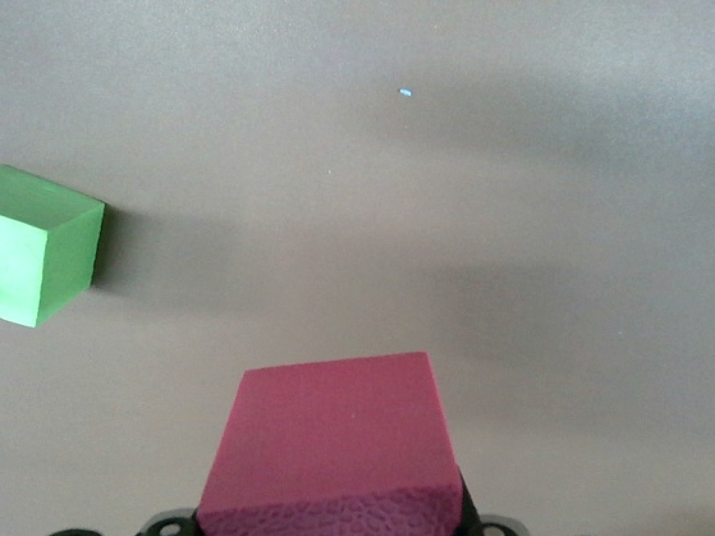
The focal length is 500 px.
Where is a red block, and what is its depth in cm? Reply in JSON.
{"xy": [334, 436], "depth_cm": 12.8}
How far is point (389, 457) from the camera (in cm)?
11.9
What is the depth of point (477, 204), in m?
0.299
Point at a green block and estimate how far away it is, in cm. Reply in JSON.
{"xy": [27, 250], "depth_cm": 24.8}
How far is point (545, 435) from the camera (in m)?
0.385
